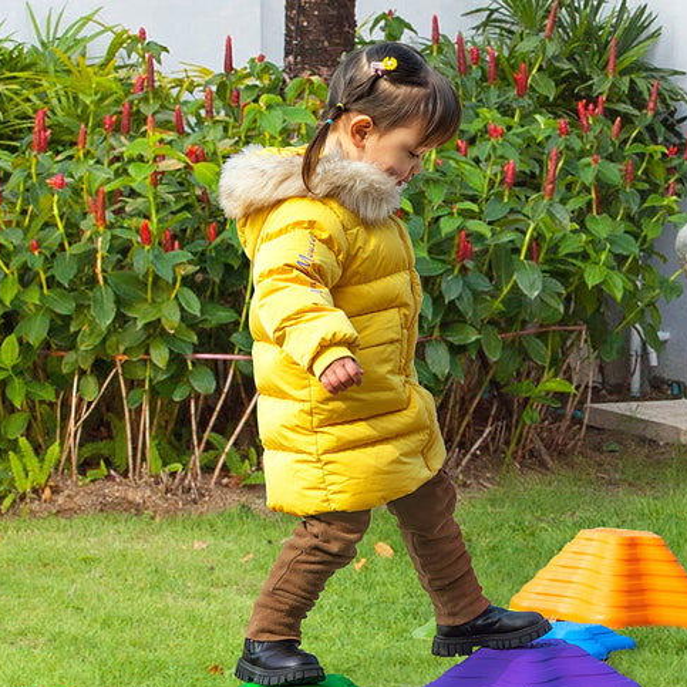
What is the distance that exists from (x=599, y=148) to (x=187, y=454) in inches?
83.0

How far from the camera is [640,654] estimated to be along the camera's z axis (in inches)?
159

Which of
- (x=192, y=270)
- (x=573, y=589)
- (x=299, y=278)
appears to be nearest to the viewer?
(x=299, y=278)

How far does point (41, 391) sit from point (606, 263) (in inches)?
82.1

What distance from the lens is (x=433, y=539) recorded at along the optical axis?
3804 millimetres

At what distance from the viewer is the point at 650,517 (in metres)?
5.47

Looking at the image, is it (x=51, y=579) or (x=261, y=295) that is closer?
(x=261, y=295)

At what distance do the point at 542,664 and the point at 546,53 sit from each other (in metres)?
4.01

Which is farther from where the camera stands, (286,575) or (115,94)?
(115,94)

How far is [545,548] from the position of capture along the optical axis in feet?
16.8

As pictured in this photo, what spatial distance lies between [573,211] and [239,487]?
1693 millimetres

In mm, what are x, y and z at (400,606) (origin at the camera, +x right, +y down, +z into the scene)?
(153, 707, 4475)

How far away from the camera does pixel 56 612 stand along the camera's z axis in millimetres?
4501

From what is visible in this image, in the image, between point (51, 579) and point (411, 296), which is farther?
point (51, 579)

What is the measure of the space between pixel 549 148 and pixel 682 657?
2709 mm

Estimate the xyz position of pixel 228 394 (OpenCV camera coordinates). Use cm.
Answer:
(-43, 19, 619)

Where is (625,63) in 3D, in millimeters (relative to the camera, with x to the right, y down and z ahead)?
(1293, -1286, 7530)

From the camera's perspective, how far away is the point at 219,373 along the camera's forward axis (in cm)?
609

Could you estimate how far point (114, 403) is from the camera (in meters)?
6.09

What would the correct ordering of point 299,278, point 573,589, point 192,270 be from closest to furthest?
point 299,278
point 573,589
point 192,270

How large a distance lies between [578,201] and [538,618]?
248 cm

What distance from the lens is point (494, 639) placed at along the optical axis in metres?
3.86

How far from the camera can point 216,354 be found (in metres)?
5.85
